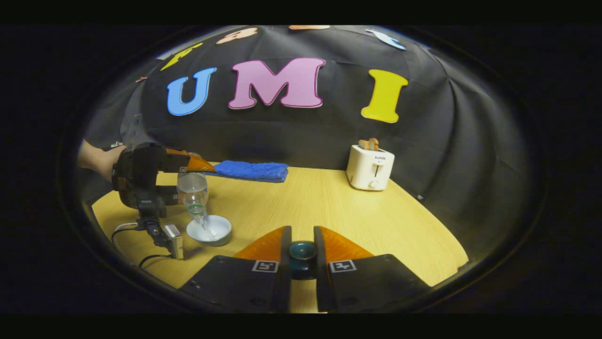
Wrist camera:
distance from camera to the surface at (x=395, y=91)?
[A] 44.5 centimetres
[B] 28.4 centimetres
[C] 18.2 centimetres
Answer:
A
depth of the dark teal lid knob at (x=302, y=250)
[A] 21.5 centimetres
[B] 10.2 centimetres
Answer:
B
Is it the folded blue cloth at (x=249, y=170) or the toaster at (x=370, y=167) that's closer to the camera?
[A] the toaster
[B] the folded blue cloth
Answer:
A
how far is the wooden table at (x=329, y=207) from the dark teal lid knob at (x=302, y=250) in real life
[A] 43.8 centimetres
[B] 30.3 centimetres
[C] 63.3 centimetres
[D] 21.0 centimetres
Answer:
B
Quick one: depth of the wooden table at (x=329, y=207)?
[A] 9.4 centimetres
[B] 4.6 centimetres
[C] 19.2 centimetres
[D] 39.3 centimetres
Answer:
D
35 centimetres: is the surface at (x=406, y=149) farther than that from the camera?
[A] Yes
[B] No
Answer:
A
